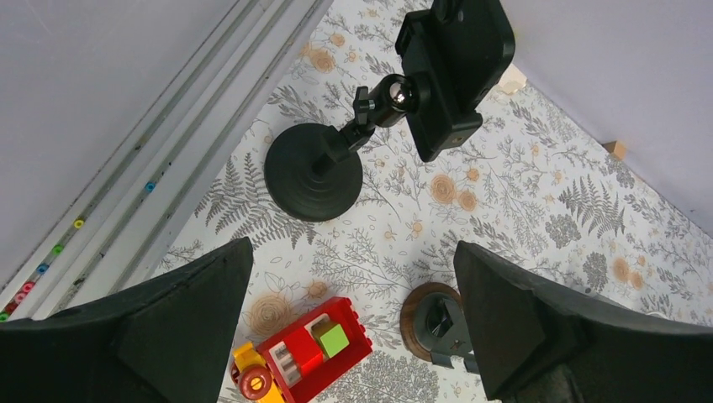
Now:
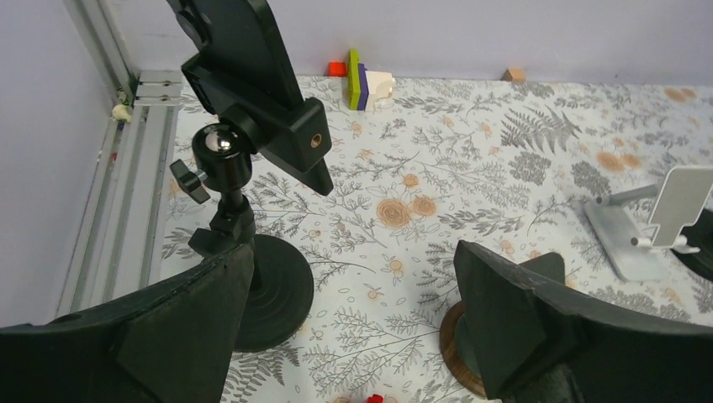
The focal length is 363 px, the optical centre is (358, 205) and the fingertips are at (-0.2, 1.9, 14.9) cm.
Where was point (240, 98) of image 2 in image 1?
[432, 71]
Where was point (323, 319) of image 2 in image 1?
[345, 226]
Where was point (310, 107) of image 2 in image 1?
[473, 120]
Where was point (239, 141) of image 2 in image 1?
[410, 102]
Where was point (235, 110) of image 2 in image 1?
[424, 79]
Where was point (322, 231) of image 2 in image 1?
[386, 165]
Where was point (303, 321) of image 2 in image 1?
[332, 218]
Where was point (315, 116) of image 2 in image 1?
[471, 127]
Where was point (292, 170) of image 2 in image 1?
[418, 136]
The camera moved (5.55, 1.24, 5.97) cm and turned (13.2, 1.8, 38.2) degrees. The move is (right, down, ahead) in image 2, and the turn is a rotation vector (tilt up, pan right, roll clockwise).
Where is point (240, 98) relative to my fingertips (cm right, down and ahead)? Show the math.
Match in image 1: (432, 71)
Lens distortion: small
With the camera's turn undone = (432, 71) rotated by (-13.2, -1.8, -38.2) degrees = (350, 143)
Shift in x = 350 - 240 = 110 px
Pixels from centre = 350 - 358 = -8 px
Depth = (focal length · move right - pixels from centre · move ahead) / shift = (363 · 5.55 - (-8) · 5.97) / 110 = (2014.65 - (-47.76)) / 110 = 2062.41 / 110 = 18.7 cm
Right of the camera = (x - centre x) · depth / focal length = (240 - 358) · 18.7 / 363 = -6.1 cm
Down from the camera = (y - centre y) · depth / focal length = (98 - 205) · 18.7 / 363 = -5.5 cm
From the fingertips = (right, down, depth) - fingertips = (-6.1, -5.5, 18.7) - (-0.2, 1.9, 14.9) = (-5.9, -7.4, 3.8) cm
Between the fingers? no
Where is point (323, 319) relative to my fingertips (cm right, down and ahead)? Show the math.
Match in image 1: (345, 226)
Lens distortion: small
With the camera's turn undone = (345, 226) rotated by (-13.2, -1.8, -38.2) degrees = (378, 314)
Shift in x = 378 - 323 = 55 px
Pixels from centre = 378 - 358 = 20 px
Depth = (focal length · move right - pixels from centre · move ahead) / shift = (363 · 5.55 - 20 · 5.97) / 55 = (2014.65 - 119.4) / 55 = 1895.25 / 55 = 34.5 cm
Right of the camera = (x - centre x) · depth / focal length = (323 - 358) · 34.5 / 363 = -3.3 cm
Down from the camera = (y - centre y) · depth / focal length = (319 - 205) · 34.5 / 363 = 10.8 cm
From the fingertips = (right, down, depth) - fingertips = (-3.3, 10.8, 34.5) - (-0.2, 1.9, 14.9) = (-3.1, 8.9, 19.6) cm
Between the fingers? no
